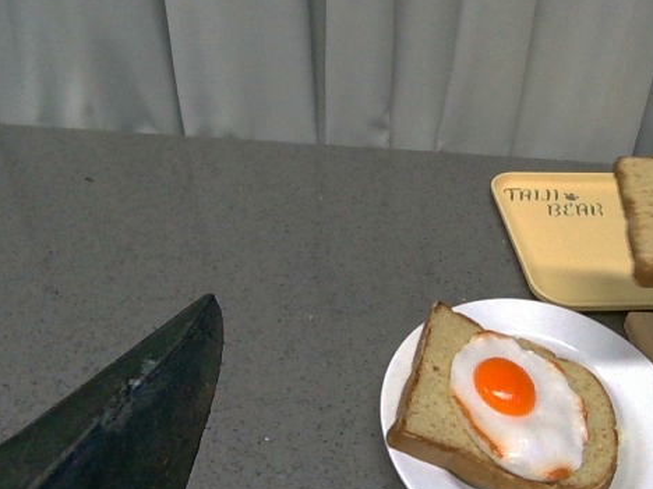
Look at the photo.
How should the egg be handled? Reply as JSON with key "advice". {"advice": "Grip it gently, or lift the bread beneath it and keep it level so the egg doesn't slide off."}
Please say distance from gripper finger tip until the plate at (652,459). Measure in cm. 32.1
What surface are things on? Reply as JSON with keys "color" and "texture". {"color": "dark grey", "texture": "speckled"}
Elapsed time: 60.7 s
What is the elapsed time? 60.7 s
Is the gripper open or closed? Can't tell from this view
